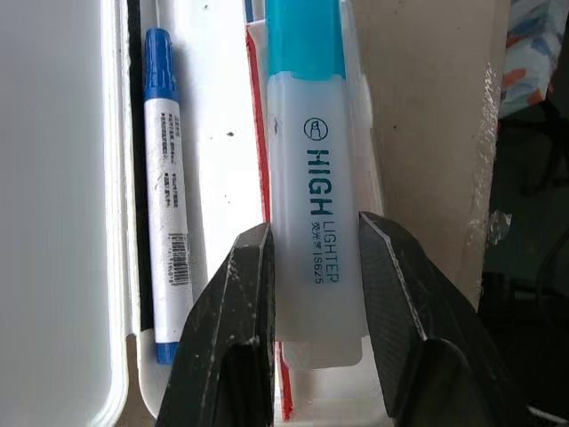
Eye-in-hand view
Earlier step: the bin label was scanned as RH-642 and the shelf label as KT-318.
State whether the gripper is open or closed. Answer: Partly open, jaws apart
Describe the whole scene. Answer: Two black gripper jaws reach in from the bottom, on either side of a highlighter with a pale body and a bright blue cap. A white marker with blue ends lies to the left, beside a white tray or container. A brown, cardboard-like surface is on the right, with a dark area beyond it.
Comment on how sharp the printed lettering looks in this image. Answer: The larger lettering is clear enough to read, while the smallest print is too soft to make out.
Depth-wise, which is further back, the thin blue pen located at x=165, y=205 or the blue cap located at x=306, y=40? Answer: The thin blue pen
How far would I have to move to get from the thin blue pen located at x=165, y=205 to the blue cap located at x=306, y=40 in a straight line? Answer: 7.8 cm
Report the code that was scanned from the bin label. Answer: The bin label was scanned as RH-642.
